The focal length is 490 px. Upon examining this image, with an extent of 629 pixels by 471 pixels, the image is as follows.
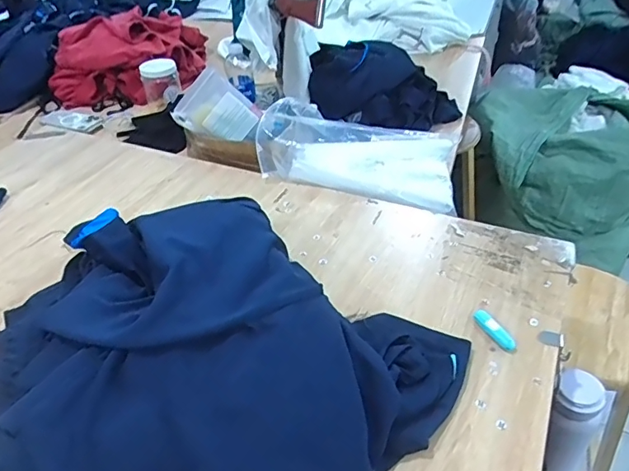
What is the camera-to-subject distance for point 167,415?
453mm

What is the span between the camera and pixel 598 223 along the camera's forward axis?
5.047 feet

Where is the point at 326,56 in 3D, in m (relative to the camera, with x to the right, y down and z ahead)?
(0.026, -0.406, 1.112)

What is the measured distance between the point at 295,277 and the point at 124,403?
0.793 ft

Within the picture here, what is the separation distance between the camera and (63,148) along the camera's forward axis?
1072mm

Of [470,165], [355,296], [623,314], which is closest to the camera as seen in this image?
[355,296]

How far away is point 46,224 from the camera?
87.0 cm

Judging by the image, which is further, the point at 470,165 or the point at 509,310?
the point at 470,165

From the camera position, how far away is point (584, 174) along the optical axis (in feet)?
4.823

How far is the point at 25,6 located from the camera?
4.741 feet

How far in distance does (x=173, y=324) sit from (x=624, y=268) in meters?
1.645

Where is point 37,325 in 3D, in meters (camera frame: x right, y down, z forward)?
(-0.295, 0.096, 0.523)

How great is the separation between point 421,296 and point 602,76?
5.154 feet

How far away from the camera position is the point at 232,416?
0.469m

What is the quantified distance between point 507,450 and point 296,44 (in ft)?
2.816

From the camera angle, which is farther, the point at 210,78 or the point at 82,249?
the point at 210,78

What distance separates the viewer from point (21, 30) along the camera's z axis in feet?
4.449

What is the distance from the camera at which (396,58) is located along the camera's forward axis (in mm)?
1119

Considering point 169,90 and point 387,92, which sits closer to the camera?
point 387,92

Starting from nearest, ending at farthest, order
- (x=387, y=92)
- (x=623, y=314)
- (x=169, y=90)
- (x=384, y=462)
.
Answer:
(x=384, y=462), (x=623, y=314), (x=387, y=92), (x=169, y=90)

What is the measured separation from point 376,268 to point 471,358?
191 millimetres

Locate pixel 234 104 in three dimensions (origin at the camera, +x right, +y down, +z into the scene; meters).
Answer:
(-0.156, -0.257, 0.959)

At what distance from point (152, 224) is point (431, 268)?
41.1 centimetres
